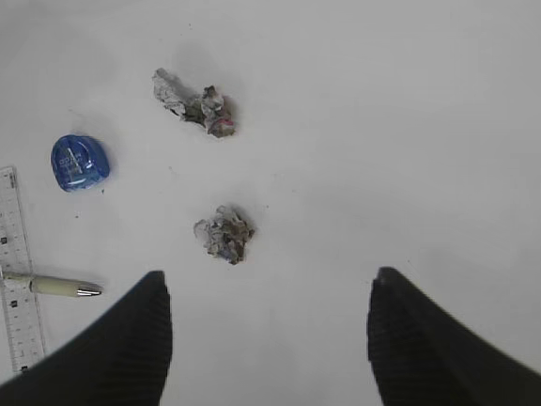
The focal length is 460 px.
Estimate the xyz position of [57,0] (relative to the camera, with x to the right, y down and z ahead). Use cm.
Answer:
(-16.4, -15.6, 35.2)

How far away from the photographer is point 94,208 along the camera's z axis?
36.2cm

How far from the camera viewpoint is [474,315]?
32.5cm

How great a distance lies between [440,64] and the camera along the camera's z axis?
12.34 inches

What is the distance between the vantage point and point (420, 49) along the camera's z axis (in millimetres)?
315

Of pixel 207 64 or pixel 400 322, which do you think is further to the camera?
pixel 207 64

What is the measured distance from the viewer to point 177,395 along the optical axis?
1.195 ft

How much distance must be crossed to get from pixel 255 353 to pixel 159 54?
23.6cm

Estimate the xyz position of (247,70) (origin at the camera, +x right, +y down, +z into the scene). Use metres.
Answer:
(-0.017, -0.097, 0.334)

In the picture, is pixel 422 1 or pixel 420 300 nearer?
pixel 420 300

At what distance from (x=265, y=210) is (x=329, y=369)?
12.6 centimetres

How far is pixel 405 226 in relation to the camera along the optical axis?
326 mm

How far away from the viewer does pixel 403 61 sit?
31.7 centimetres

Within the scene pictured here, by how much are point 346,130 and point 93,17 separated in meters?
0.210

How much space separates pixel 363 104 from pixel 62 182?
229 mm

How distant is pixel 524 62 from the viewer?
305 millimetres

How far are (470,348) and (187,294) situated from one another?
295mm

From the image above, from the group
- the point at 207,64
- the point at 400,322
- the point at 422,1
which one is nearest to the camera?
the point at 400,322

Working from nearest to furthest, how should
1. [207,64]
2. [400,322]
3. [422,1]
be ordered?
[400,322] → [422,1] → [207,64]

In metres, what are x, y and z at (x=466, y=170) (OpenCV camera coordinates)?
(0.134, -0.022, 0.317)

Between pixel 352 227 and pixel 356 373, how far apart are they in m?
0.106

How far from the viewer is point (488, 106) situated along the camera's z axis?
311mm

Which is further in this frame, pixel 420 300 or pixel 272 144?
pixel 272 144
